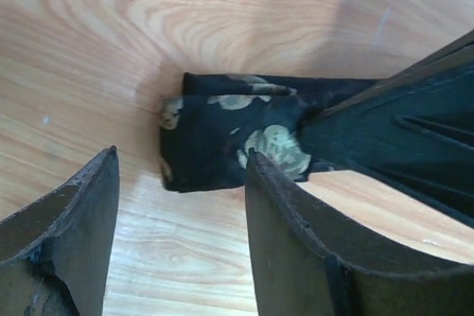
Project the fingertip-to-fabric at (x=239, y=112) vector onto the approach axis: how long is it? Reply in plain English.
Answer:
Roughly 1.0 inches ahead of the tips.
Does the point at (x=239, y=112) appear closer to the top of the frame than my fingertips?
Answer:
Yes.
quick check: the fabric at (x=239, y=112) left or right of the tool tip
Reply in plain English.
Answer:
Confirmed: right.
